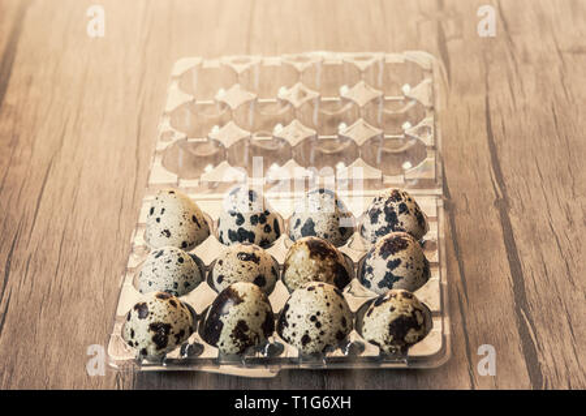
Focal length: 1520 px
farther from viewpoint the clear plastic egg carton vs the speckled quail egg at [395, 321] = The clear plastic egg carton
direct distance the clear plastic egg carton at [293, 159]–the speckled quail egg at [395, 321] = 12cm
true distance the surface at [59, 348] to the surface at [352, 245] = 12cm
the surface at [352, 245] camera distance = 58cm
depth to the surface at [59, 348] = 56cm
